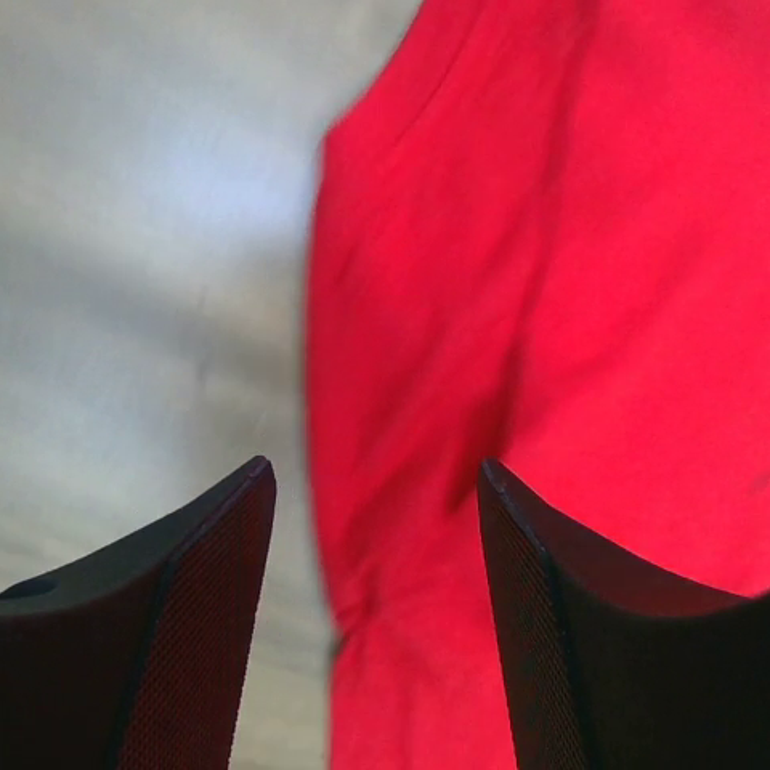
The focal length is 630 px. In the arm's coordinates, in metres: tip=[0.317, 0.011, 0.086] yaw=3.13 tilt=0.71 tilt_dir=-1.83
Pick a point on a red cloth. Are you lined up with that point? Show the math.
Red cloth: at (610, 268)
Where the gripper would land if it went straight down: (337, 407)
Error right in the picture ≈ 0.101 m
Error up in the picture ≈ 0.048 m
Picture right, in the arm's axes = (cos(yaw), sin(yaw)) = (cos(3.13), sin(3.13)) = (-1.000, 0.012)
Picture up, in the arm's axes = (-sin(yaw), cos(yaw)) = (-0.012, -1.000)
Move = error right * picture right + error up * picture up = 0.101 * (-1.000, 0.012) + 0.048 * (-0.012, -1.000) = (-0.102, -0.047) m
Goal = tip + move = (0.317, 0.011) + (-0.102, -0.047) = (0.215, -0.036) m
Distance to move = sqrt((-0.102)^2 + (-0.047)^2) = 0.112 m
Lined up (within 0.02 m)? 0.112 >= 0.02, so no
